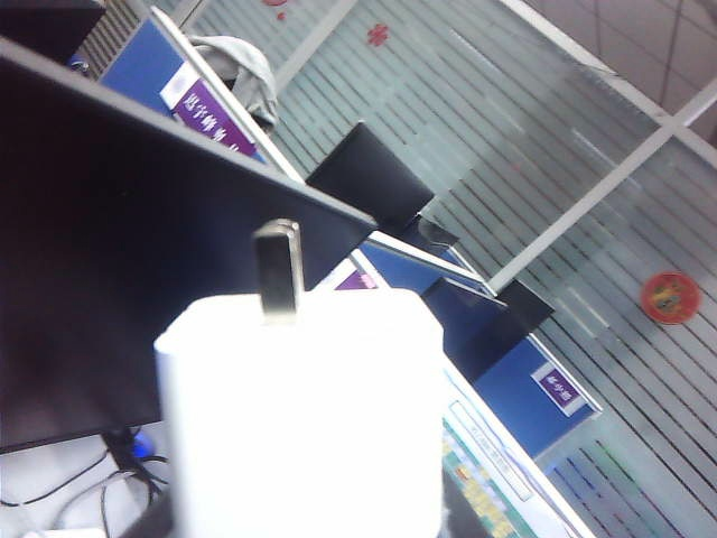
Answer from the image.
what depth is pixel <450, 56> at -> 1.95 metres.
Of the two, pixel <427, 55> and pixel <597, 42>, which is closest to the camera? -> Pixel <427, 55>.
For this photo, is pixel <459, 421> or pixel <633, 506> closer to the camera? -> Pixel <459, 421>.
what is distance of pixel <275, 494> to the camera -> 0.08 metres.
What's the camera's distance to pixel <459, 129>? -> 1.88 metres.
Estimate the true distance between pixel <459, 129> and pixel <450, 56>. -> 0.30 metres.
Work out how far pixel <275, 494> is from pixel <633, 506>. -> 1.68 metres.
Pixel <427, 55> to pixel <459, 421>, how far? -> 1.69 metres.
